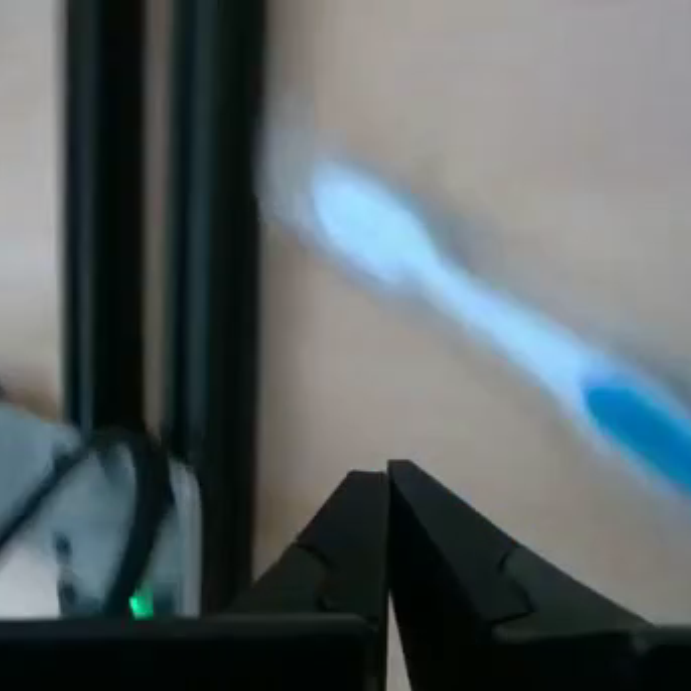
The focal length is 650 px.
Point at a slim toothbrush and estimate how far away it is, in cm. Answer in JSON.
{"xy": [357, 214], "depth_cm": 17.4}
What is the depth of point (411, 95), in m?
0.16
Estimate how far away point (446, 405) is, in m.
0.16
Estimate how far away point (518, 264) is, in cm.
14.7
